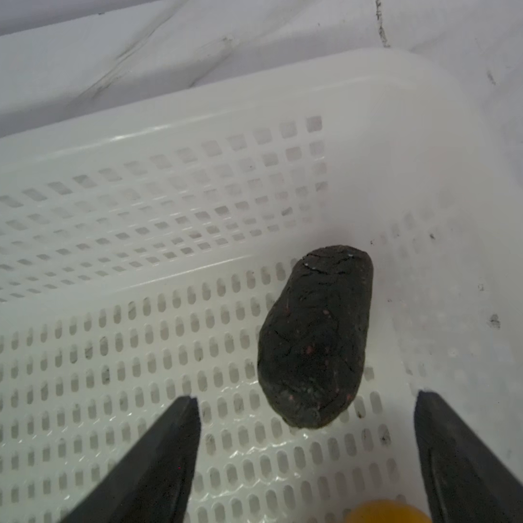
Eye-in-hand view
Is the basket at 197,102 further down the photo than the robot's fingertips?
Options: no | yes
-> no
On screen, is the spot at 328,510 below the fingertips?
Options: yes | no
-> yes
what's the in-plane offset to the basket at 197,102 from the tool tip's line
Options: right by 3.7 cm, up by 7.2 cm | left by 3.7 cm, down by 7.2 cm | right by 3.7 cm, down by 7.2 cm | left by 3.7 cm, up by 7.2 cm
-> left by 3.7 cm, up by 7.2 cm
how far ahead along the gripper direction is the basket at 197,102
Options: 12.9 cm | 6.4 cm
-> 6.4 cm
